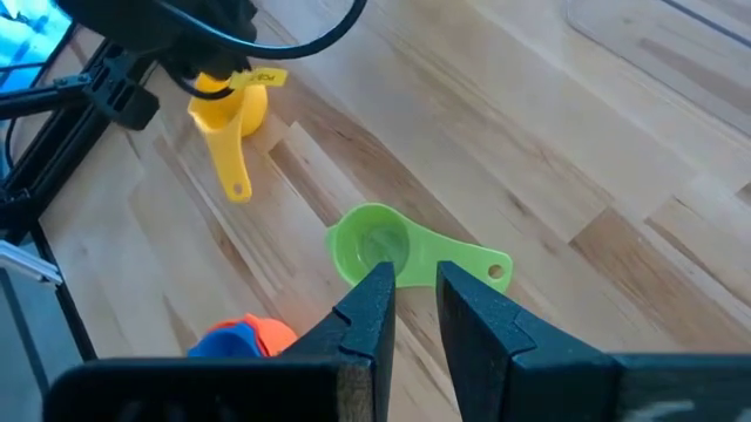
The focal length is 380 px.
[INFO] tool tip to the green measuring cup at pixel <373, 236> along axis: 19.2 centimetres.
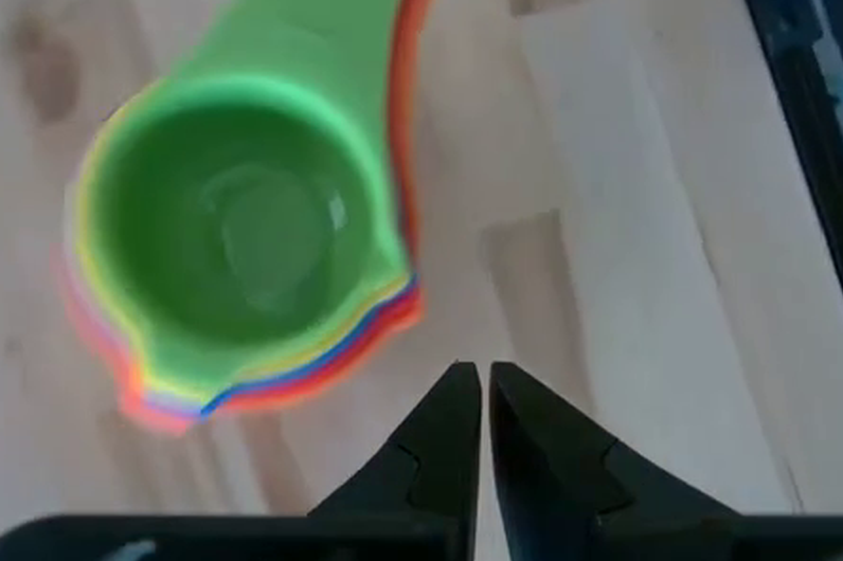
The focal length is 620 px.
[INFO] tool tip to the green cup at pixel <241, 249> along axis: 4.9 centimetres.
